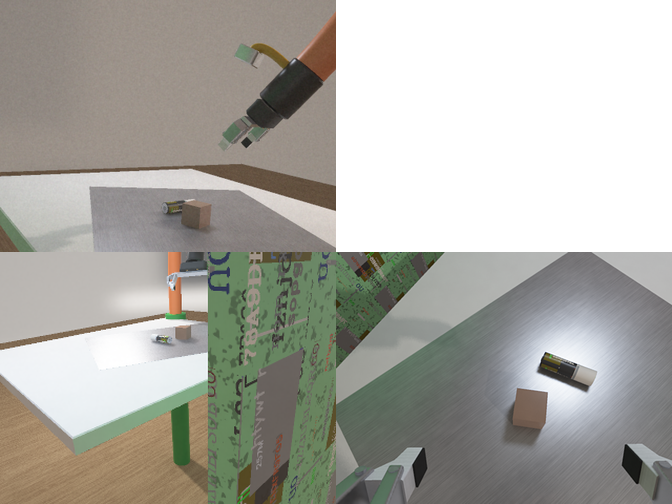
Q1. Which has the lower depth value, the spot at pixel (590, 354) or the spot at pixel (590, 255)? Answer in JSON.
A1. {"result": "spot at pixel (590, 354)"}

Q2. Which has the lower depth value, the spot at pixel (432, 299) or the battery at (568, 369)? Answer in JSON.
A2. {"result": "battery at (568, 369)"}

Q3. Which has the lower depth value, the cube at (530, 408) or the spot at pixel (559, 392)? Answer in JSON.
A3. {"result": "cube at (530, 408)"}

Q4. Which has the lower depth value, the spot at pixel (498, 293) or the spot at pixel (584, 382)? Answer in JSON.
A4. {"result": "spot at pixel (584, 382)"}

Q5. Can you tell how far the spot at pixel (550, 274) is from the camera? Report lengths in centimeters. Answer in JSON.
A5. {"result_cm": 36.7}

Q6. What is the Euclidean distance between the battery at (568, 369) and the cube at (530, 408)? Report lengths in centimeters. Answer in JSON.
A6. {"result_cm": 7.7}

